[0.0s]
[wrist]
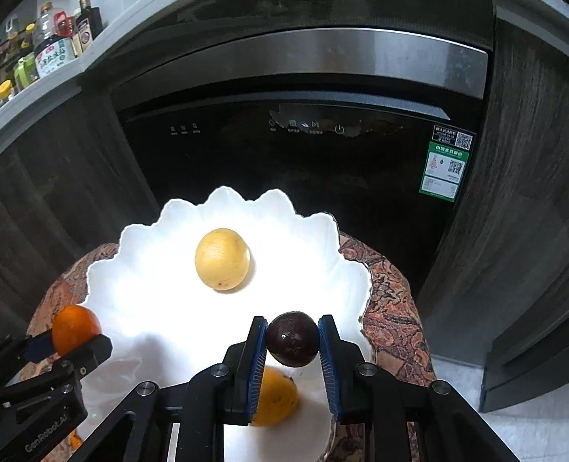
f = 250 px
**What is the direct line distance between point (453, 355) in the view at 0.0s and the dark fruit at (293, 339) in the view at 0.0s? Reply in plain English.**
~61.0 cm

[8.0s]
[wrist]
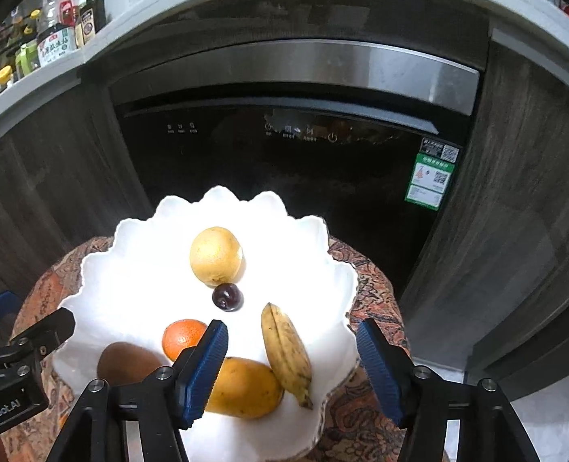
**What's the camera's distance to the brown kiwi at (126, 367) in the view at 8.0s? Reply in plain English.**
About 14.6 cm from the camera.

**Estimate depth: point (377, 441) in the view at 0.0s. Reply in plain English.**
Close to 3.9 cm.

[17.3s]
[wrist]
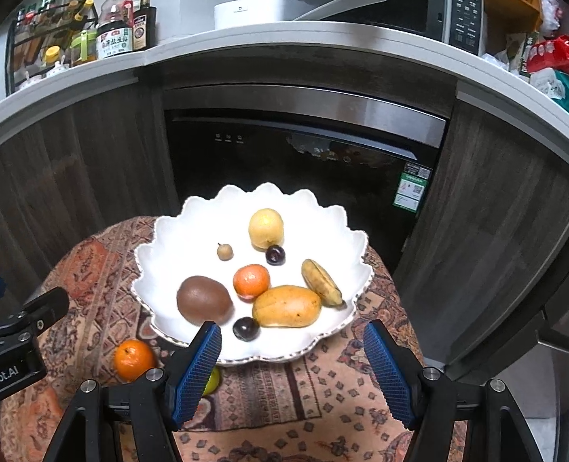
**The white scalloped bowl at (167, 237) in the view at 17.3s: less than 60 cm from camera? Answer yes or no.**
yes

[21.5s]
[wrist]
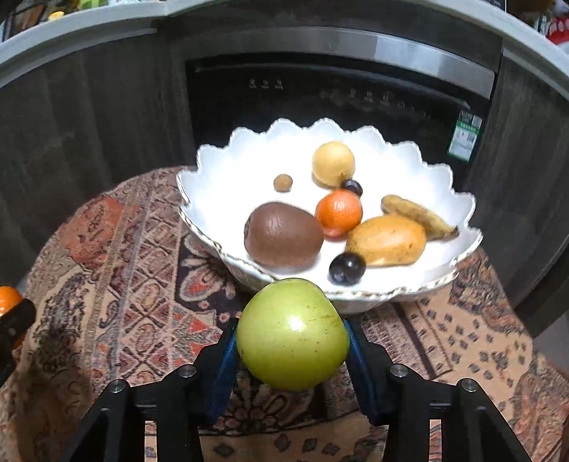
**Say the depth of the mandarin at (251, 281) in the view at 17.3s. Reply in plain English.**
27.5 cm from the camera.

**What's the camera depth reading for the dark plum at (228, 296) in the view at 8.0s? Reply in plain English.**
Roughly 22.1 cm from the viewpoint.

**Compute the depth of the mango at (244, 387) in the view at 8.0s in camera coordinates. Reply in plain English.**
Roughly 14.7 cm from the viewpoint.

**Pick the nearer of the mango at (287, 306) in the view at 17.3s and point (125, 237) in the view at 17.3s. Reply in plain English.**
The mango at (287, 306) in the view at 17.3s is the nearer one.

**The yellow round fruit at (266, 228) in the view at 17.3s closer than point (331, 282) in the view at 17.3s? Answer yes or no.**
no

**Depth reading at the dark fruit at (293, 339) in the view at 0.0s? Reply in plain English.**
That's 10.3 cm.

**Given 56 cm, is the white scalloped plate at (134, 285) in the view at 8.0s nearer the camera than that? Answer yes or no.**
yes

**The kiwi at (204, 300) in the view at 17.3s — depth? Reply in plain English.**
The camera is 24.2 cm from the kiwi at (204, 300) in the view at 17.3s.

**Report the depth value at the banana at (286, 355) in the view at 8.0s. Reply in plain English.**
I'd estimate 16.1 cm.

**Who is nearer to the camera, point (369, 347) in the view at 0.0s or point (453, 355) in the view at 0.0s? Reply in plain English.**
Point (369, 347) in the view at 0.0s is nearer the lens.

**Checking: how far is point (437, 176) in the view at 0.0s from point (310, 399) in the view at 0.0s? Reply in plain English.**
Roughly 24.7 cm in a straight line.

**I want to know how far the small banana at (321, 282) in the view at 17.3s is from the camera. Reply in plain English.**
Roughly 27.1 cm from the viewpoint.

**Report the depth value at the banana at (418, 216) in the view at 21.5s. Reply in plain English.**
21.4 cm.

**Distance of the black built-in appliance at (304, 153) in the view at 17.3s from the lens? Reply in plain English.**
Estimated at 44.0 cm.

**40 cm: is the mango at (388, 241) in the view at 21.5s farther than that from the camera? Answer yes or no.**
no

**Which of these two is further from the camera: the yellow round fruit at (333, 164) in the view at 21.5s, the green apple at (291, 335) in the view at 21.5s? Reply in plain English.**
The farther one is the yellow round fruit.

